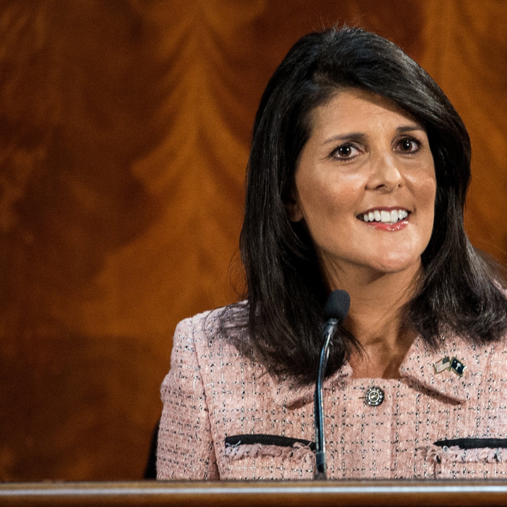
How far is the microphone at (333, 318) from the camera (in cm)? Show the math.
Edges: (342, 289), (316, 477)
True size across the view ≈ 17.6 cm
Apparent size = √((342 − 316)² + (477 − 289)²) = 190 px
Focal length ≈ 5510 px
Distance = focal length × true size / apparent size = 5510 × 17.6 / 190 = 510.4 cm
